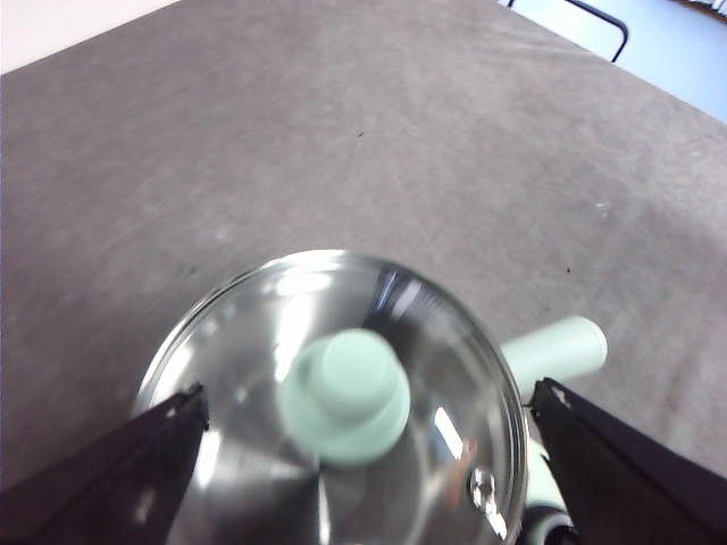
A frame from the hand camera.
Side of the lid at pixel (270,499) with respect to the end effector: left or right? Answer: left
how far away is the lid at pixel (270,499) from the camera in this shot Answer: 0.184 meters
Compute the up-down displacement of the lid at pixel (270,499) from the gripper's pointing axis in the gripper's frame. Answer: 0.069 meters down
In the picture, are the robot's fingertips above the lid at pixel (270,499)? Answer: yes
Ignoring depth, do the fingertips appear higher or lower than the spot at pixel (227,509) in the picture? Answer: higher
